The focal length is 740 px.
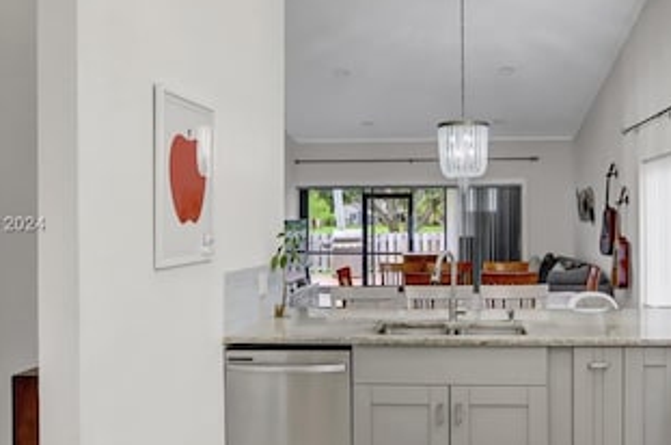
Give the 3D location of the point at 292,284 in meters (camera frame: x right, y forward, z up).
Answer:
(-0.23, 4.33, -0.35)

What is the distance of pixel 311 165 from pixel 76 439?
889cm

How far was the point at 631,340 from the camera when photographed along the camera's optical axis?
120 inches

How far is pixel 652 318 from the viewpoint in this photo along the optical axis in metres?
3.59

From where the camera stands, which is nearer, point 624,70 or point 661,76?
point 661,76

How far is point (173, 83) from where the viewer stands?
2.92 metres

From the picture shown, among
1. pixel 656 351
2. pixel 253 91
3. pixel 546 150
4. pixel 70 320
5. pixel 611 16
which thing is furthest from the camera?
pixel 546 150

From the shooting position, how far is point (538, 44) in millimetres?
7139

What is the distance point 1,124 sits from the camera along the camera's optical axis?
3.89 meters

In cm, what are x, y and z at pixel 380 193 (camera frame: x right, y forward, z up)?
(71, 1111, 43)

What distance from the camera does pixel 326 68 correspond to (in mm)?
8006

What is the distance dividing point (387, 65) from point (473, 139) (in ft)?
6.19

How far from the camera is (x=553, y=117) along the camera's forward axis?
31.2 feet

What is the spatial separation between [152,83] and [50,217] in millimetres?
675

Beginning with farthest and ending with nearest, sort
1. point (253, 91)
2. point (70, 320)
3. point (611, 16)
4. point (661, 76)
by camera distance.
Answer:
point (611, 16)
point (661, 76)
point (253, 91)
point (70, 320)

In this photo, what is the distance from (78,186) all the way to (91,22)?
1.64ft

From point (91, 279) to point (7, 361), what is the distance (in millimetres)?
1847

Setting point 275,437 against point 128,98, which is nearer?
point 128,98

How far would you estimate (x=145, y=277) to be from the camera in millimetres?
2705

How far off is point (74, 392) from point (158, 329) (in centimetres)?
54

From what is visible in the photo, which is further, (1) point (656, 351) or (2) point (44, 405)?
(1) point (656, 351)

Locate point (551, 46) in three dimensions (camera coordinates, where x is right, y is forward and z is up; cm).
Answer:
(214, 713, 175)

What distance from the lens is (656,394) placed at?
3.03 meters
